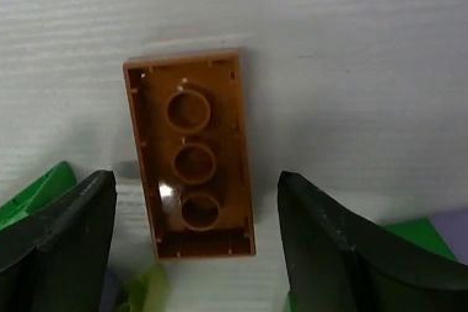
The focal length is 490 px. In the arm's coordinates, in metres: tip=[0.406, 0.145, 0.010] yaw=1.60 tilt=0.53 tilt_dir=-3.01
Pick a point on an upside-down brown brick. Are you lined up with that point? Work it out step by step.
Upside-down brown brick: at (189, 154)
Where the gripper would land: (194, 182)
Gap right in the picture: about -0.002 m
Gap up in the picture: about 0.011 m
Picture right, in the arm's axes = (cos(yaw), sin(yaw)) = (cos(1.60), sin(1.60)) = (-0.029, 1.000)
Picture up, in the arm's axes = (-sin(yaw), cos(yaw)) = (-1.000, -0.029)
Move = gap right * picture right + gap up * picture up = -0.002 * (-0.029, 1.000) + 0.011 * (-1.000, -0.029) = (-0.011, -0.002) m
Goal = tip + move = (0.406, 0.145) + (-0.011, -0.002) = (0.395, 0.143) m
Distance to move = sqrt((-0.011)^2 + (-0.002)^2) = 0.011 m
Lined up (within 0.02 m)? 0.011 < 0.02, so yes
